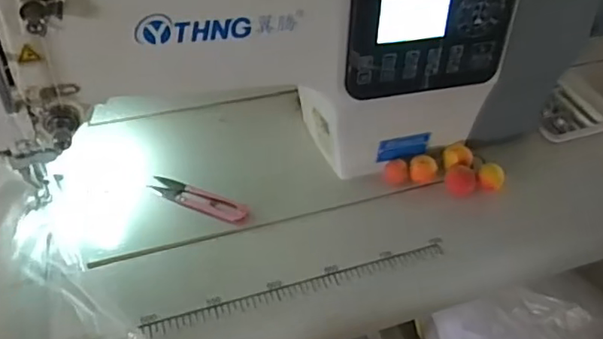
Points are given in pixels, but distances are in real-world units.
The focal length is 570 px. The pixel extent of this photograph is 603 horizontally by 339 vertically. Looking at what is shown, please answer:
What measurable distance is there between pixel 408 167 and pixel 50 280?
13.07 inches

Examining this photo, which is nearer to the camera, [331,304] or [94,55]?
[94,55]

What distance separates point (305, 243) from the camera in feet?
1.68

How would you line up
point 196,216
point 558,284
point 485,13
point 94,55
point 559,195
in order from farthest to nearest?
point 558,284, point 559,195, point 196,216, point 485,13, point 94,55

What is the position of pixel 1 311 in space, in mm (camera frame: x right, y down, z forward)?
(-225, 106, 443)

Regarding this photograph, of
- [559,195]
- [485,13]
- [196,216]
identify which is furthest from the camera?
[559,195]

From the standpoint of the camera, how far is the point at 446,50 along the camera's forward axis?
472 mm

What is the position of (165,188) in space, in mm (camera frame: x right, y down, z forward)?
(-128, 17, 545)

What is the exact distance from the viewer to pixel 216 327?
458 mm

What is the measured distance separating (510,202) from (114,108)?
1.503ft

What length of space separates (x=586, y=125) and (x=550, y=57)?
12.1 cm

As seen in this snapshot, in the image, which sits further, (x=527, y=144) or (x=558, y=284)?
(x=558, y=284)

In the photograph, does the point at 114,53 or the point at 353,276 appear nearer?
the point at 114,53

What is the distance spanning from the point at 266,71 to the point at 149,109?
219 mm

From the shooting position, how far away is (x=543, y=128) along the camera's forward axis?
2.096 feet

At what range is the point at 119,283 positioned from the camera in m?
0.47

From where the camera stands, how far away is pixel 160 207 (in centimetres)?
53.0

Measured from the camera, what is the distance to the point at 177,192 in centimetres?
54.2

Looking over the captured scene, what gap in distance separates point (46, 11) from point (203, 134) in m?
0.27

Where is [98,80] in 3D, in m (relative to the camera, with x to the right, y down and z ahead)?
(-0.149, -0.066, 0.420)

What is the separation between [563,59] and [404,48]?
20.3 centimetres

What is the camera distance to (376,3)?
42.8cm

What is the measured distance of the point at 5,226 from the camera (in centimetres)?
48.8
